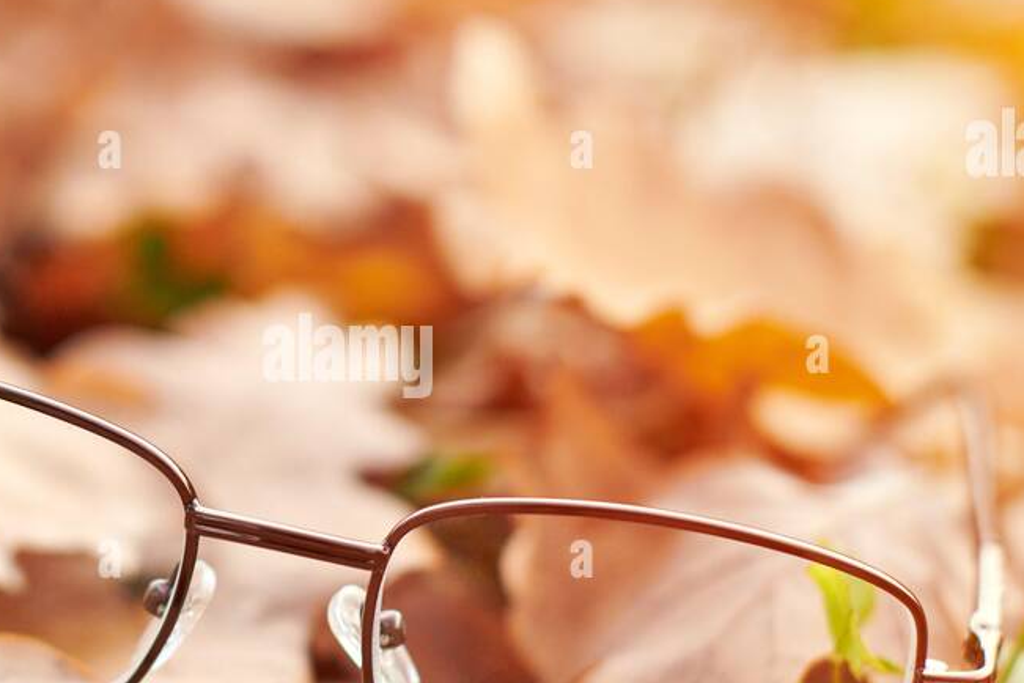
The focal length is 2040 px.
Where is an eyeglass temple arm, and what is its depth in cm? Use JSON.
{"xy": [983, 576], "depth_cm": 20.5}
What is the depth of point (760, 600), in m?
0.198
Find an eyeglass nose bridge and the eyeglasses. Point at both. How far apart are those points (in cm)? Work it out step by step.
Eyeglass nose bridge: pixel (285, 537), depth ≈ 20.1 cm
Eyeglasses: pixel (431, 609), depth ≈ 21.6 cm
Difference in the image plane ≈ 1.7 cm
Depth difference = 21.6 - 20.1 = 1.5 cm
Distance = √(difference in the image plane² + depth difference²) = √(1.7² + 1.5²) = 2.3 cm
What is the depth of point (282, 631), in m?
0.213
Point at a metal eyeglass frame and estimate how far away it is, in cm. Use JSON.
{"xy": [279, 535], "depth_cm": 20.1}
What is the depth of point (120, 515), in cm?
22.8
